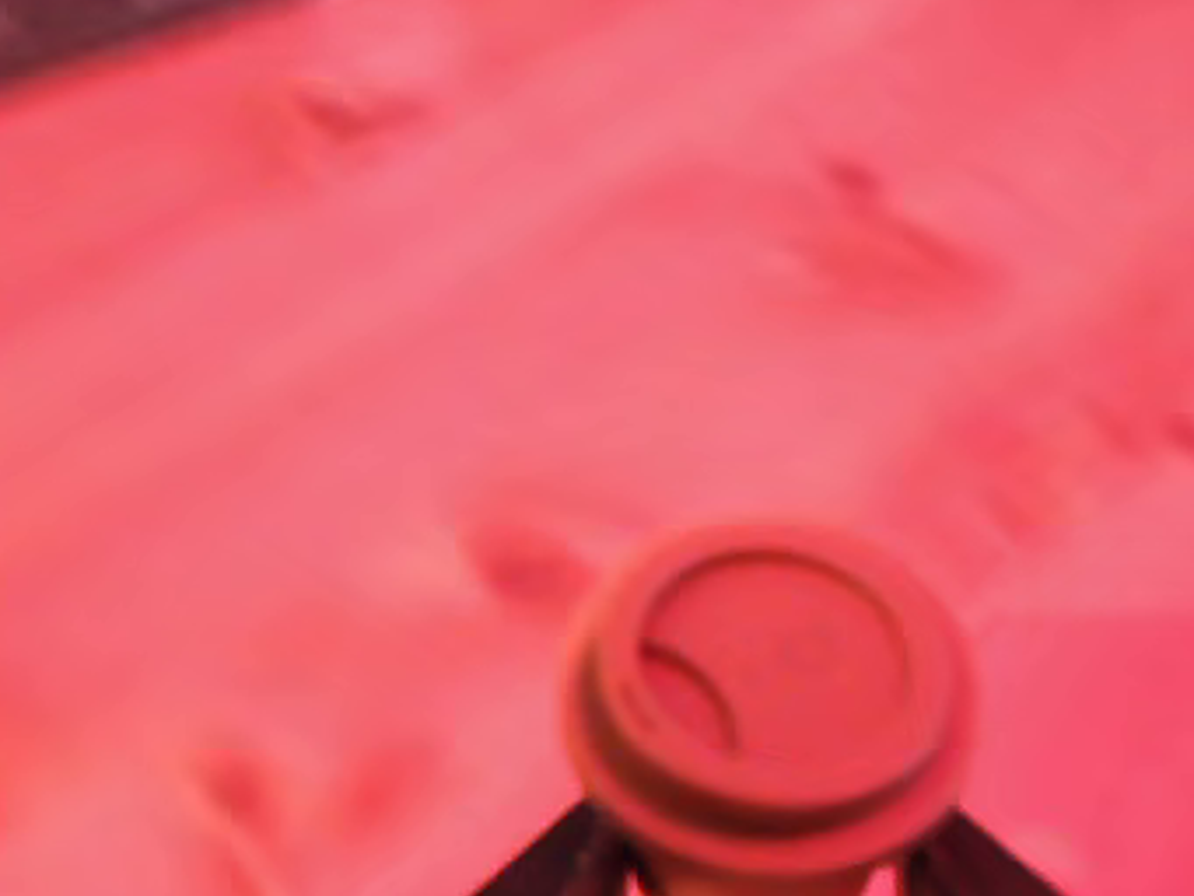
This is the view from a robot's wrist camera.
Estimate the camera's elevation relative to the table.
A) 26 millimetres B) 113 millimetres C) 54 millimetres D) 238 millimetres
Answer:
D
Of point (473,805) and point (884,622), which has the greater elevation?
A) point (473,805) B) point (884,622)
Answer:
B
